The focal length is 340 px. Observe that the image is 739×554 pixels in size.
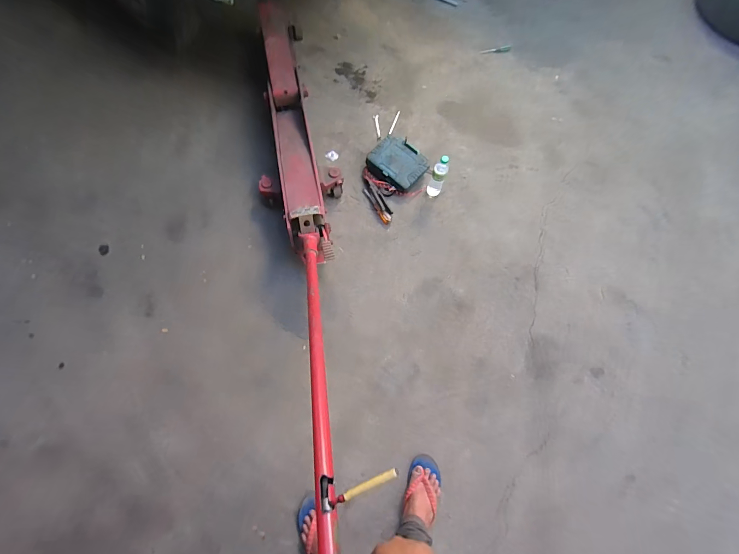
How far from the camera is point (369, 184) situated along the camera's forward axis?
1.454 meters

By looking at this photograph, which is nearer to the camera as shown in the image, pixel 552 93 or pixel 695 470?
pixel 695 470

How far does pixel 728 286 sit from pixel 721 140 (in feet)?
2.497

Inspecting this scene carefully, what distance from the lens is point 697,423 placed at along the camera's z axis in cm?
118.8

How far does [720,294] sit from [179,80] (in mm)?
2376

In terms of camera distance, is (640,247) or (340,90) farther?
(340,90)

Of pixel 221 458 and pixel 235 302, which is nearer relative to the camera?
pixel 221 458

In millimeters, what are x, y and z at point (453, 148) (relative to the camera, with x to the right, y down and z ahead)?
(383, -588, 1559)

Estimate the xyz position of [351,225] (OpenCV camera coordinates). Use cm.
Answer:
(-7.6, -21.4, 141.5)

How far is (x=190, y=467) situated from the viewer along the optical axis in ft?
3.562

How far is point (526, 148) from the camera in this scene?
155.8cm

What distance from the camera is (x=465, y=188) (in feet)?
4.864

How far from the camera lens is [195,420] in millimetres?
1122

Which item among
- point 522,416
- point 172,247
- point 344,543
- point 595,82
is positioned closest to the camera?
point 344,543

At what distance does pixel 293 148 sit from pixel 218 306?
0.663 metres

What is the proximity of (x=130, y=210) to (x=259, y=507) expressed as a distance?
46.73 inches

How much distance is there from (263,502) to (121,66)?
1.847 metres

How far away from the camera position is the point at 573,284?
1340mm

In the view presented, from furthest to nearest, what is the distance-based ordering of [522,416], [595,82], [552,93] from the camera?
[595,82] → [552,93] → [522,416]

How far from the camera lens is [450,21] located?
1.816 meters

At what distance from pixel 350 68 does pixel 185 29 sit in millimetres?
726

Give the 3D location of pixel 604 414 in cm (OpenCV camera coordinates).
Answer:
(81.6, 47.9, 118.4)

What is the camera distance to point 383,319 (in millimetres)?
1271
